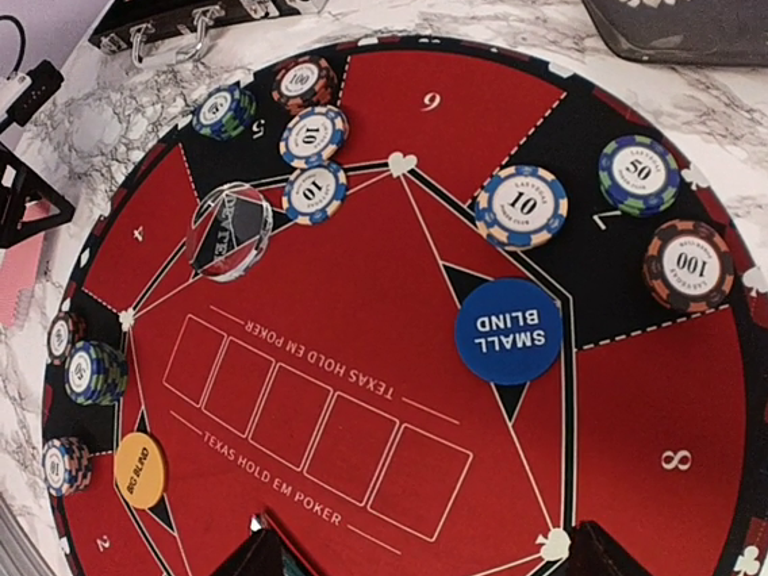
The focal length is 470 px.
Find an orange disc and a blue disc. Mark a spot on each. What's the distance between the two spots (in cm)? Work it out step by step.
Orange disc: at (138, 469), depth ~ 24.3 cm
Blue disc: at (509, 330), depth ~ 20.5 cm
Offset across the image ~ 23.2 cm
Depth offset = 24.3 - 20.5 = 3.8 cm
Straight-line distance = sqrt(offset across the image**2 + depth offset**2) = sqrt(23.2**2 + 3.8**2) = 23.5 cm
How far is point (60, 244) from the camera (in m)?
0.324
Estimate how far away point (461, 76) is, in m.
0.246
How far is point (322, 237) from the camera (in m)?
0.245
